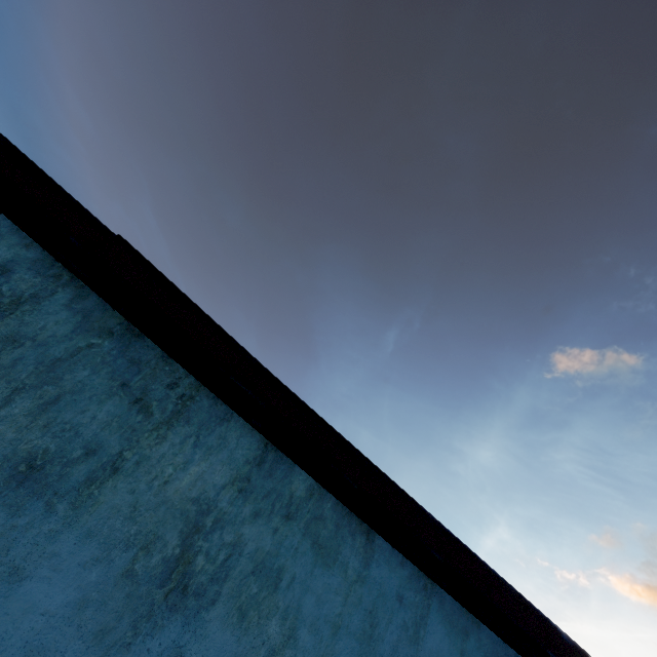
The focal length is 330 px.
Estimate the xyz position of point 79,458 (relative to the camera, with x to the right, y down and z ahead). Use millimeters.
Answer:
(-1006, 525, 1328)

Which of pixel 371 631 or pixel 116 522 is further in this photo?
pixel 371 631

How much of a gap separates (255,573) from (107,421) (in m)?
0.94

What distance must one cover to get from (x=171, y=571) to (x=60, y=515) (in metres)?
0.48

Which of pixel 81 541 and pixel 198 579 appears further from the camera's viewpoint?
pixel 198 579

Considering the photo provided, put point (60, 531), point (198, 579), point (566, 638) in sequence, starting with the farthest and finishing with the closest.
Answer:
point (566, 638)
point (198, 579)
point (60, 531)

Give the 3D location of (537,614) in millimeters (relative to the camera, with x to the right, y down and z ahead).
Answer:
(1299, 1778, 2043)

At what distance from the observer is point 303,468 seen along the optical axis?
1.74 m

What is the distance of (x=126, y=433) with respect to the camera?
1.44 meters

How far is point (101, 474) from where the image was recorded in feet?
4.40

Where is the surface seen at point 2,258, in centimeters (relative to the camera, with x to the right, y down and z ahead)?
(-146, -31, 147)

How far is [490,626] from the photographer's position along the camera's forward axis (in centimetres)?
189

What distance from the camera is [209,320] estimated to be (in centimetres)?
175

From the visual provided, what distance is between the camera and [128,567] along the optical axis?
1.27 meters

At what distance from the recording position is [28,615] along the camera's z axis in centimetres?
110

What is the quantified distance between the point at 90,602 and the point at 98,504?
1.04 feet

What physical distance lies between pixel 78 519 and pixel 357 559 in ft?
4.23

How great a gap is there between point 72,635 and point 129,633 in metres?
0.18

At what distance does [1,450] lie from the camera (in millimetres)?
1227

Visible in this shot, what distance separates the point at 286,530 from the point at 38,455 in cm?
110

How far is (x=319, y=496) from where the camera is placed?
175 centimetres

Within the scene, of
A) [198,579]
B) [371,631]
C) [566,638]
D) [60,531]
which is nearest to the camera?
[60,531]

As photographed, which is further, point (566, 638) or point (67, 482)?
point (566, 638)
